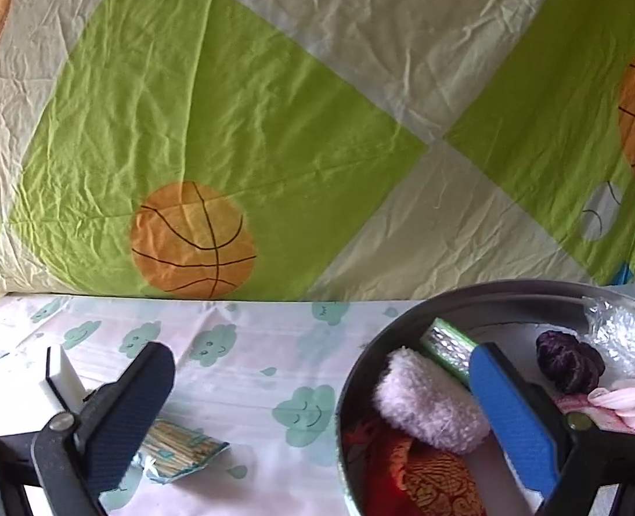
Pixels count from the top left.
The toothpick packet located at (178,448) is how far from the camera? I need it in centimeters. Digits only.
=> 20
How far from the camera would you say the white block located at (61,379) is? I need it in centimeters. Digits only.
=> 21
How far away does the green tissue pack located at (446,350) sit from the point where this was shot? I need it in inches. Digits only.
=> 9
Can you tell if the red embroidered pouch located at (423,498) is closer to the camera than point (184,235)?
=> yes
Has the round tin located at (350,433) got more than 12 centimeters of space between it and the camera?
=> yes
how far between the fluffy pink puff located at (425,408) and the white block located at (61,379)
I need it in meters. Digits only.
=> 0.26
